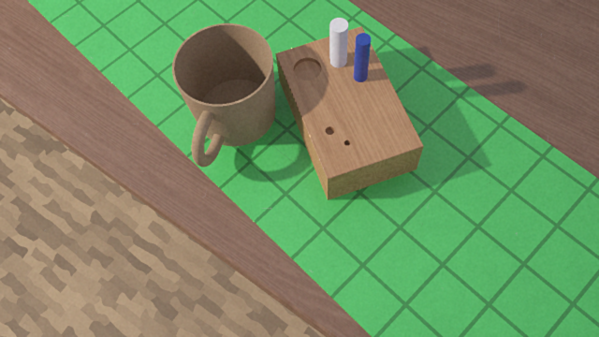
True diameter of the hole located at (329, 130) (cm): 0.8
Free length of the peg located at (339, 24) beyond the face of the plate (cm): 4.6
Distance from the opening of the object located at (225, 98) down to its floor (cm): 7.1
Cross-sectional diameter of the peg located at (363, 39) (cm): 1.2
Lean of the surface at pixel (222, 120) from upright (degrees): 3
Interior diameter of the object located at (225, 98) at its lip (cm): 7.7
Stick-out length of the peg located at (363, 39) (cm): 4.9
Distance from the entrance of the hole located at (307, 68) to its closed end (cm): 0.5
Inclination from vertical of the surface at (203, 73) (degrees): 4
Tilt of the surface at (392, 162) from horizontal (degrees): 90
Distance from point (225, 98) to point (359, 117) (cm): 13.5
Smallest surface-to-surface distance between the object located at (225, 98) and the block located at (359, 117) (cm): 0.9
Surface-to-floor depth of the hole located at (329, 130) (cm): 0.6
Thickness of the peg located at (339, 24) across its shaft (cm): 1.4
